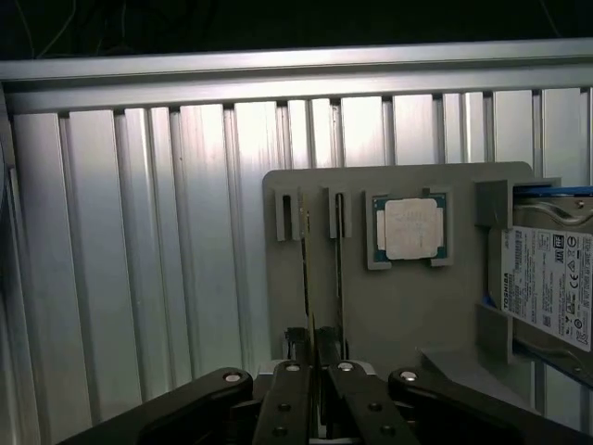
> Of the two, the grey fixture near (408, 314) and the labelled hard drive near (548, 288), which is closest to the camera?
labelled hard drive
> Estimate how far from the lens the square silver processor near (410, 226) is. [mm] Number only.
261
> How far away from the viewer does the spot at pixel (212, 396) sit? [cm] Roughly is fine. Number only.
9
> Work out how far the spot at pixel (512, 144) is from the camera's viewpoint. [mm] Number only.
283
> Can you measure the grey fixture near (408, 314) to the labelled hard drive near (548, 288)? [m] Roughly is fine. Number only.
0.10
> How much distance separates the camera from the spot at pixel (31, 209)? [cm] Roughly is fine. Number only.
27
